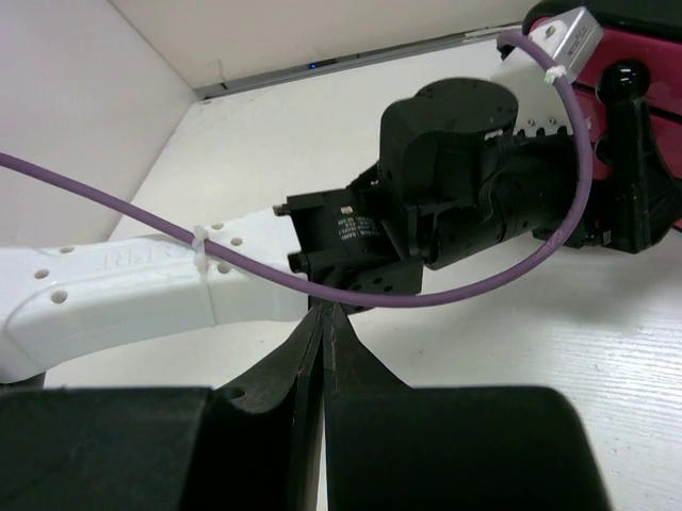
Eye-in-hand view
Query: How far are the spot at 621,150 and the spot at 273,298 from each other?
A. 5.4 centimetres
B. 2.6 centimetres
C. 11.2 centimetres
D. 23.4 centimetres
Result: D
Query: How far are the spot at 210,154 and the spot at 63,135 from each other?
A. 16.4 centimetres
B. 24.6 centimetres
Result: B
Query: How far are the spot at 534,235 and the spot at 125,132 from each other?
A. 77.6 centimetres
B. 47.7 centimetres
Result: A
